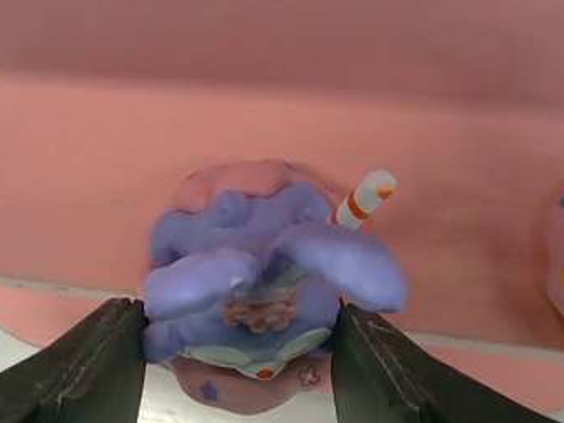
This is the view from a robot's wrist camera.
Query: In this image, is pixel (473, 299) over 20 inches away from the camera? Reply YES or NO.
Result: NO
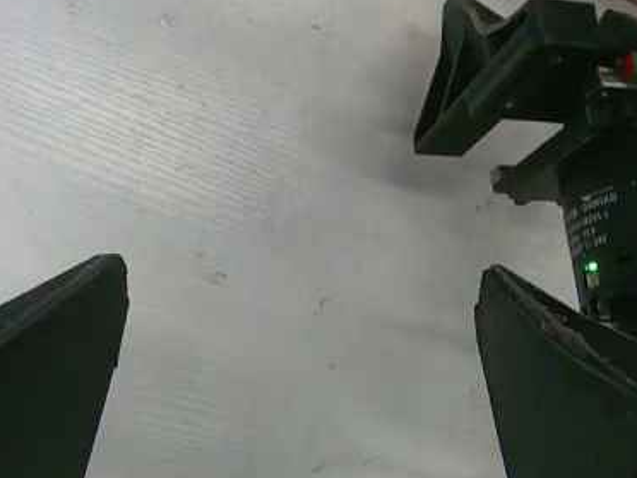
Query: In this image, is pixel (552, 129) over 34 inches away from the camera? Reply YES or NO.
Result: NO
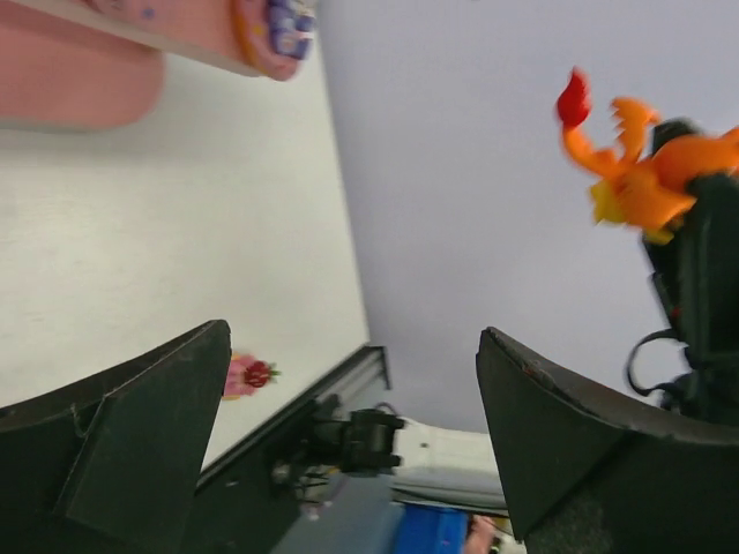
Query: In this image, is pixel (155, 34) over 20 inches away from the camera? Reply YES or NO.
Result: NO
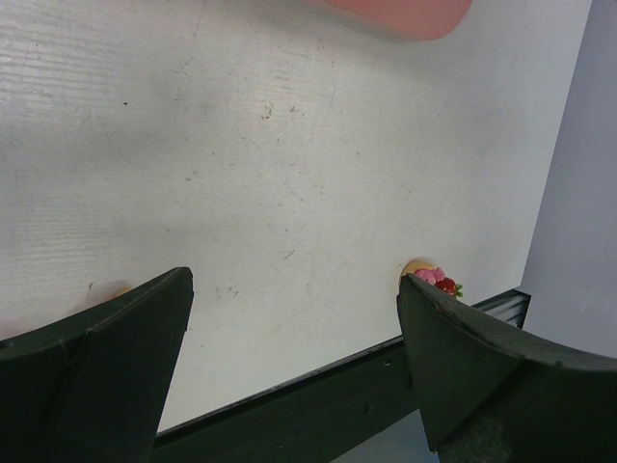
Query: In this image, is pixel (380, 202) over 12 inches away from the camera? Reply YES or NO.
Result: YES
